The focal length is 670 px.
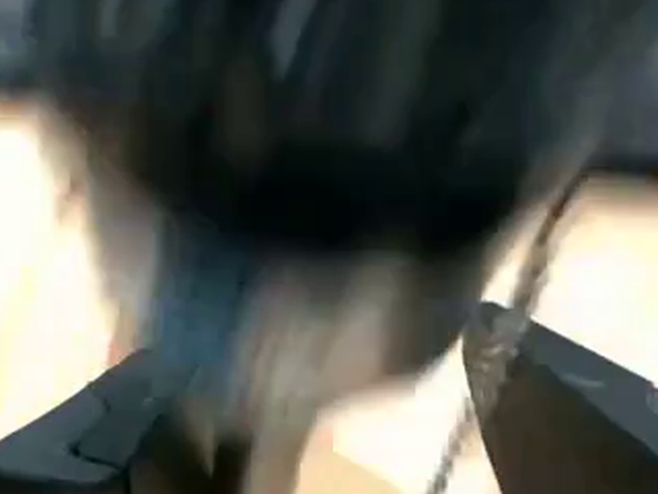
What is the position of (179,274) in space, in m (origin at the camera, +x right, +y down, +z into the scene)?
(-0.015, 0.003, 0.065)

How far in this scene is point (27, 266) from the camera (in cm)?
26.6

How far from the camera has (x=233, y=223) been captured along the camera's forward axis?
6.2 centimetres

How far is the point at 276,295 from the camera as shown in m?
0.066

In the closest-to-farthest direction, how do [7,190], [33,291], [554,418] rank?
[554,418], [33,291], [7,190]

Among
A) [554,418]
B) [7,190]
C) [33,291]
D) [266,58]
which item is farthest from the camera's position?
[7,190]

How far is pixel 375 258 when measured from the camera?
6.3 centimetres

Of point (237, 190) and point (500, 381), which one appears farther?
point (500, 381)

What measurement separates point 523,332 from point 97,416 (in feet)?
0.185

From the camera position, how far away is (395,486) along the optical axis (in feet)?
0.743

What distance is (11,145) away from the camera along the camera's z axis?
1.033 feet

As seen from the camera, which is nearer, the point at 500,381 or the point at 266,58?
the point at 266,58

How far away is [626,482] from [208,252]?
0.046m

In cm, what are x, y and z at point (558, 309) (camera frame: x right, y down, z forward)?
(9.8, 2.7, 29.6)

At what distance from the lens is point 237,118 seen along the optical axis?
0.184ft

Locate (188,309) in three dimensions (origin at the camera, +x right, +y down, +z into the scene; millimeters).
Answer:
(-14, 6, 67)

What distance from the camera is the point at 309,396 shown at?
0.239ft

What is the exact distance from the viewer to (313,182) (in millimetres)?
59

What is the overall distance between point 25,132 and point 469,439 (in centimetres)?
25.2

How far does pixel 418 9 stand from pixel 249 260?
2.8 cm

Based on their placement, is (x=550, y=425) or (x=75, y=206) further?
(x=75, y=206)

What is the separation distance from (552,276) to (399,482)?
0.130 metres
